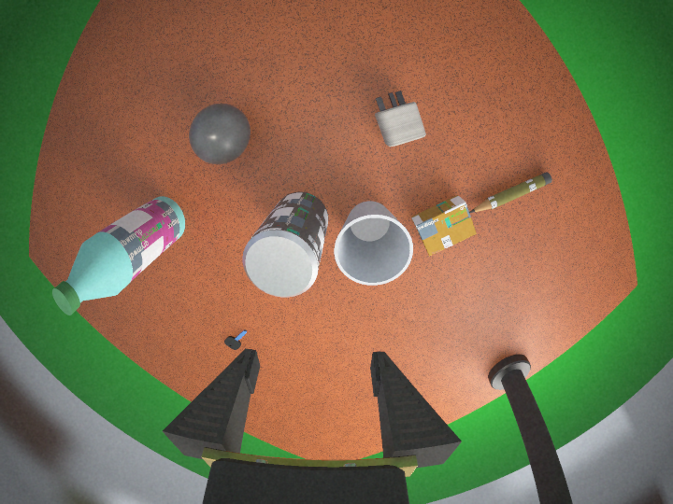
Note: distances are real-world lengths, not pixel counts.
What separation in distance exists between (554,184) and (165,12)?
553 millimetres

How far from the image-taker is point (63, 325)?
163.3 cm

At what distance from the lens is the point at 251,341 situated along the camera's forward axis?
447mm

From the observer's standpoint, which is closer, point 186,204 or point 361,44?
point 361,44

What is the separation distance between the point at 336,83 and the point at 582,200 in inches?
14.75

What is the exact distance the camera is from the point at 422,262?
1.187 ft

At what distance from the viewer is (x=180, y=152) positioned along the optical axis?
0.308m

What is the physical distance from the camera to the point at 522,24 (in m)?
0.209

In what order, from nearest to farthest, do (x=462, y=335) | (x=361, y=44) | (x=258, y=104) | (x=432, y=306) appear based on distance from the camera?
1. (x=361, y=44)
2. (x=258, y=104)
3. (x=432, y=306)
4. (x=462, y=335)

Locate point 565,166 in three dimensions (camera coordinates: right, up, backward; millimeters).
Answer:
(308, 115, -284)

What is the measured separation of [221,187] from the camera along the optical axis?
0.328m

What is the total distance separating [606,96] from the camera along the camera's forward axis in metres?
0.724

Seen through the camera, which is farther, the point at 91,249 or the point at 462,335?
the point at 462,335

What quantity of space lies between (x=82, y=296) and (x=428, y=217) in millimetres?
372

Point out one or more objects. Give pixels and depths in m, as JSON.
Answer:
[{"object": "bottle", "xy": [120, 253], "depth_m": 0.229}, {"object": "charger", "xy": [399, 120], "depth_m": 0.246}, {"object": "box", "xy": [444, 225], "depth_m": 0.306}, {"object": "can", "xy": [288, 246], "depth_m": 0.224}, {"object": "cup", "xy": [373, 245], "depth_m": 0.338}, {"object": "key", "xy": [234, 341], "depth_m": 0.445}]

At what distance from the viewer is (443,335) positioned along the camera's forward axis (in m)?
0.420

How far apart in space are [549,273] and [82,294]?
1.954ft

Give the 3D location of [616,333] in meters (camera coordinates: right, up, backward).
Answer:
(2.126, -0.621, -1.350)
